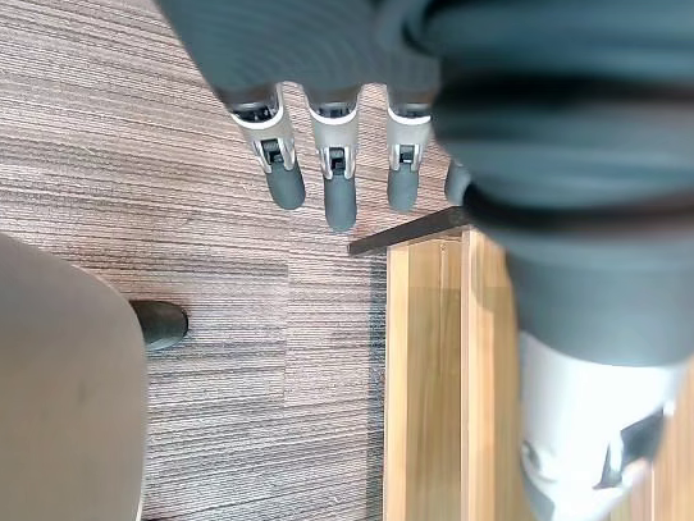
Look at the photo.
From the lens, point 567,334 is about 6.7 cm away.
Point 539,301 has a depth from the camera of 6.9 cm.
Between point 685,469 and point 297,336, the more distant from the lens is point 297,336.
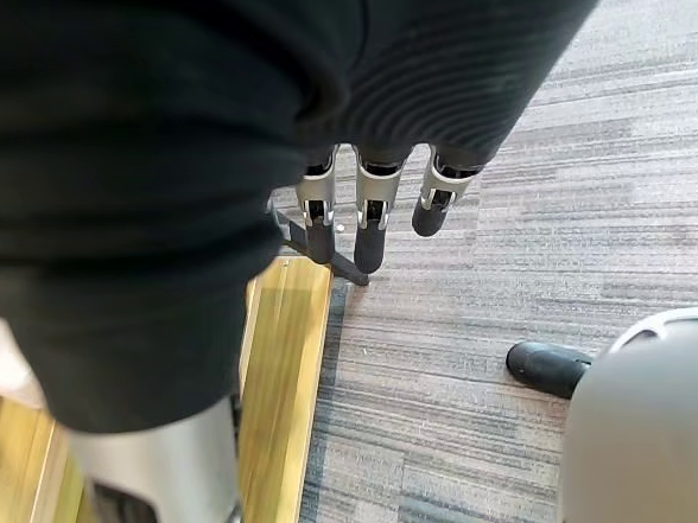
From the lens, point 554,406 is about 48.7 cm away.
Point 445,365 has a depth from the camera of 55.7 cm.
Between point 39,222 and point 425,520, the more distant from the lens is point 425,520.
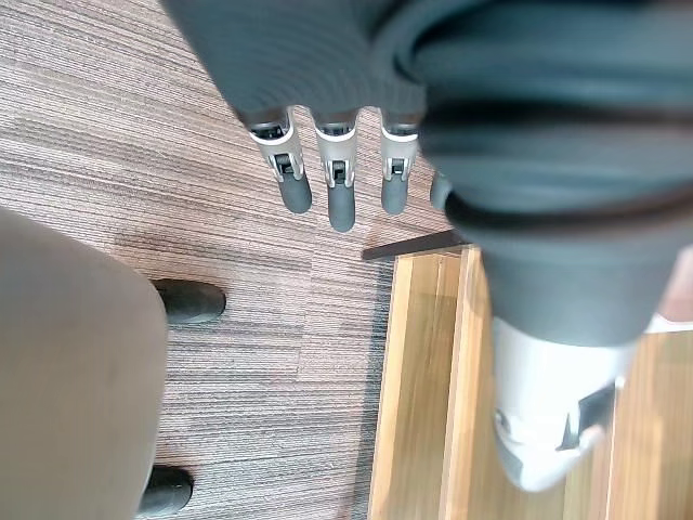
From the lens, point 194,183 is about 51.2 cm away.
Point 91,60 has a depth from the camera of 45.9 cm.
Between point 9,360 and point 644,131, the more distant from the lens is point 9,360.
